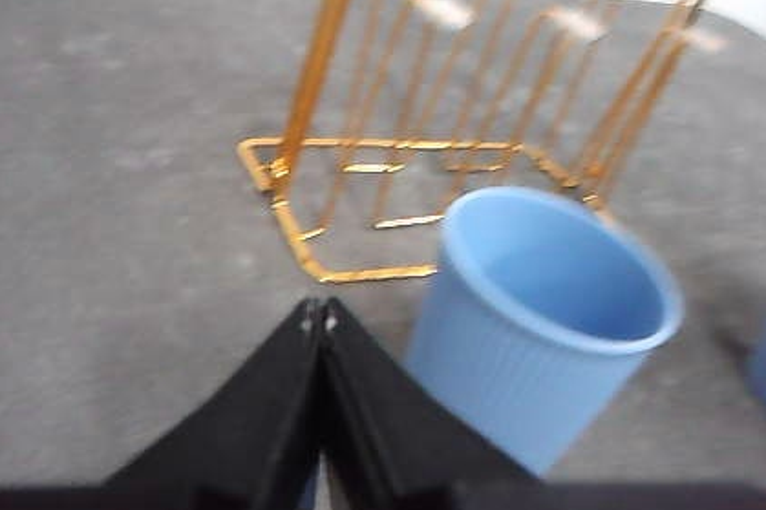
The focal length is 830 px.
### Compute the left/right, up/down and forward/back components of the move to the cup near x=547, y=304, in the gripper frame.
Right: 9.1cm, then down: 9.9cm, then forward: 17.6cm.

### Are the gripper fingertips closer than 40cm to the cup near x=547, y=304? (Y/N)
Y.

